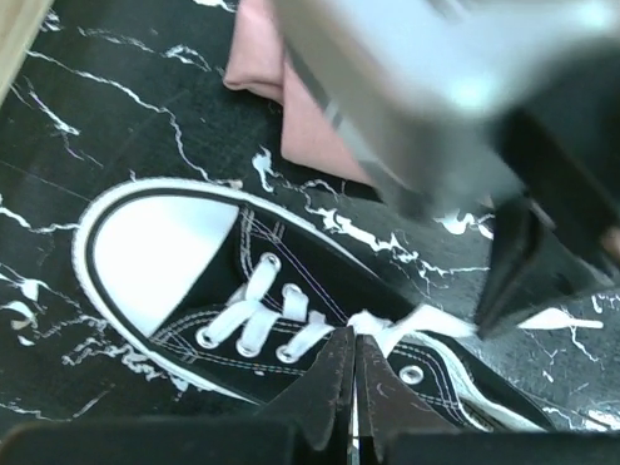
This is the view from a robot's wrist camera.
[request] Would you say the shoe or the pink cloth is farther from the camera?
[reply] The pink cloth.
[request] Next, the distance between the white rubber toe cap at 158,241 and the pink cloth at 258,68. I need it in cm.
[reply] About 10.4 centimeters.
[request] From this photo, how wide is the white rubber toe cap? I need it in cm.
[reply] About 4.4 centimeters.
[request] Estimate depth: the white rubber toe cap. I need it in cm.
[reply] About 20.2 centimeters.
